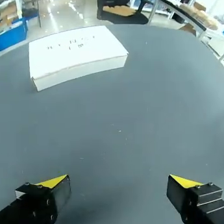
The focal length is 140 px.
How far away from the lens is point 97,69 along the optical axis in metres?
0.29

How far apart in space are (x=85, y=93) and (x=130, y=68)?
0.13m

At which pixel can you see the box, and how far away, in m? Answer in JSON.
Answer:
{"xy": [76, 56], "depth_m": 0.261}

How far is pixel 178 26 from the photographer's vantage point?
98.48 inches

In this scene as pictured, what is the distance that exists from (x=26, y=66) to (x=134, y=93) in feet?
0.89

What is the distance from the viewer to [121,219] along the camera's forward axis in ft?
0.53

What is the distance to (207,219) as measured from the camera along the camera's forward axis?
3.7 centimetres

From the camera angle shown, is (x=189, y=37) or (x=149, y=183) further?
(x=189, y=37)

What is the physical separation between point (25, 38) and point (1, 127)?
196.4 centimetres

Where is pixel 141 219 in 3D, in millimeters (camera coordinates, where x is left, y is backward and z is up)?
(-46, -165, -169)

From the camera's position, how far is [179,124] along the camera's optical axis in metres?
0.26

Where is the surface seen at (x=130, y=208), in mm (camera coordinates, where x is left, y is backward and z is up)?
(-27, -173, -149)

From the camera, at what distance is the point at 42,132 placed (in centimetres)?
21.4

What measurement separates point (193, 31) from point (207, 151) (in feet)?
6.33

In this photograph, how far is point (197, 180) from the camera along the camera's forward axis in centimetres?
20.7

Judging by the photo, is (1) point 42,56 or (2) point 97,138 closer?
(2) point 97,138

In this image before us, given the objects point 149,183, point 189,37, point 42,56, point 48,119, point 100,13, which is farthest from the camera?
point 100,13

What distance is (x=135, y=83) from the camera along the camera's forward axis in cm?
29.3
